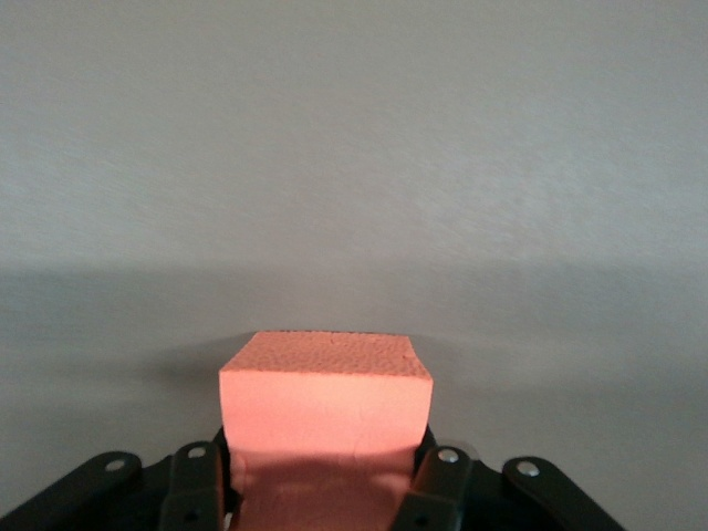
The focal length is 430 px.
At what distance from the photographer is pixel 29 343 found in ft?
0.534

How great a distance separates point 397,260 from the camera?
0.175 metres

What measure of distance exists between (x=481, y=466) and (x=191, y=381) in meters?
0.113

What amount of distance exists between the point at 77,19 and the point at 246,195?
0.088 m

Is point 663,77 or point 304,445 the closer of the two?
point 304,445

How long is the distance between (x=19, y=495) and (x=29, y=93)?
0.153 m

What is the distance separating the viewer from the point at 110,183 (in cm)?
16.2

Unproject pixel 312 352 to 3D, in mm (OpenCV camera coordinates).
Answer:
(-15, 27, 144)

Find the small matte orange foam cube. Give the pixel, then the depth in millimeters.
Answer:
[325,395], 121 millimeters

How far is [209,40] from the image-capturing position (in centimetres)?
16.3

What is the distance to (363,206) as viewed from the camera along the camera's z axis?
172mm

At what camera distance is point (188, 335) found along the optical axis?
6.63 inches

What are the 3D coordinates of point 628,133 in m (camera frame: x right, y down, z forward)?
(0.116, -0.059, 0.181)

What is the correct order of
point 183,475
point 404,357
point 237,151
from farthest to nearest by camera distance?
point 237,151
point 404,357
point 183,475

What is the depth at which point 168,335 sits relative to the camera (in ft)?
0.550

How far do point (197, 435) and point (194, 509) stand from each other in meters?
0.092

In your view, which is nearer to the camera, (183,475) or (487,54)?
(183,475)

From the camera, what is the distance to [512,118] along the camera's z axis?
17.6 centimetres
